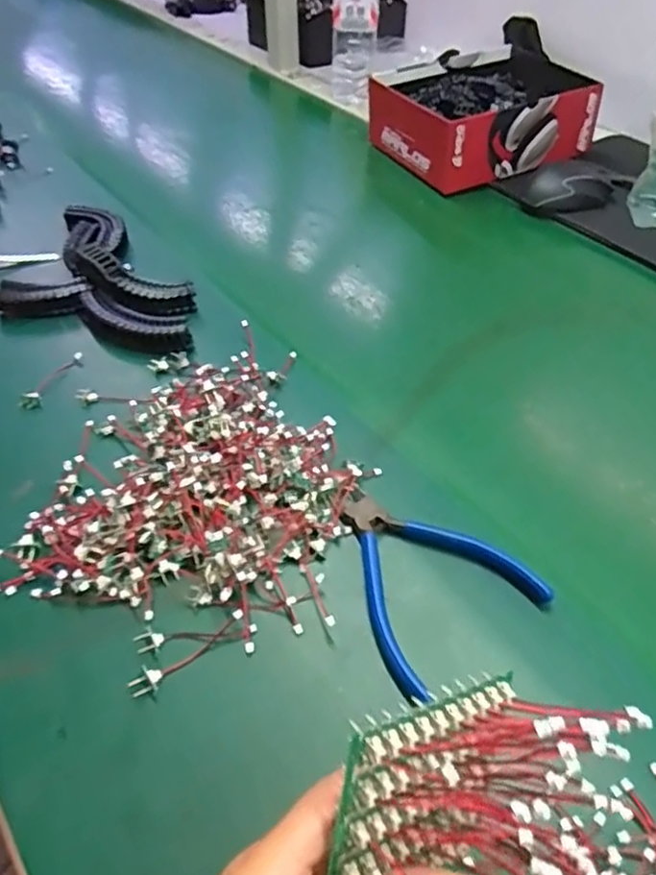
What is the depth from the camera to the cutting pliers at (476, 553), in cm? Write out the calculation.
Edge pixels: (345, 507), (552, 599)
Real span across the line of sight ~ 13.7 cm
Apparent span = sqrt((552 - 345)**2 + (599 - 507)**2) = 227 px
Focal length ~ 670 px
Distance = focal length * real span / apparent span = 670 * 13.7 / 227 = 40.4 cm
